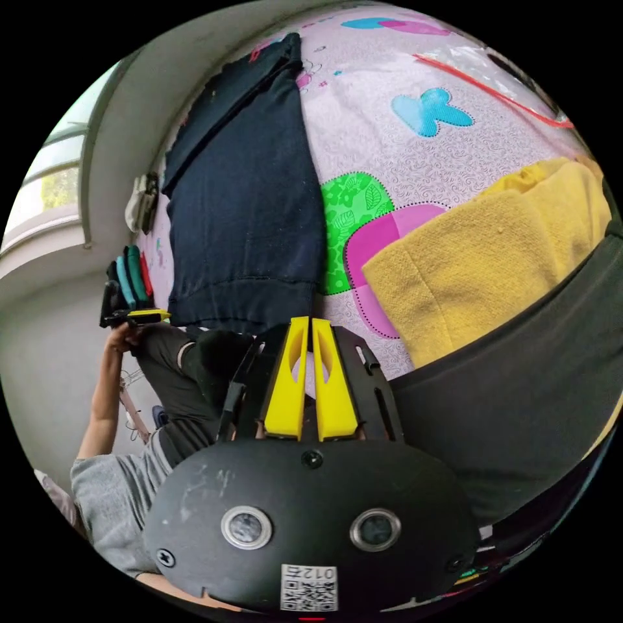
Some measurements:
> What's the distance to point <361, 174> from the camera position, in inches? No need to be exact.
Depth: 7 inches.
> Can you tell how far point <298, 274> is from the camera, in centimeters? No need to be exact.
It's about 23 centimeters away.
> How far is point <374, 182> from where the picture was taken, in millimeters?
Its depth is about 170 millimeters.
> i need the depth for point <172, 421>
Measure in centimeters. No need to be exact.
Point <172, 421> sits about 40 centimeters away.
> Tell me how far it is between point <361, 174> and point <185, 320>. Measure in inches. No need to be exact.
approx 22 inches
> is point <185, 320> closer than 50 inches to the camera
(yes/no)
yes
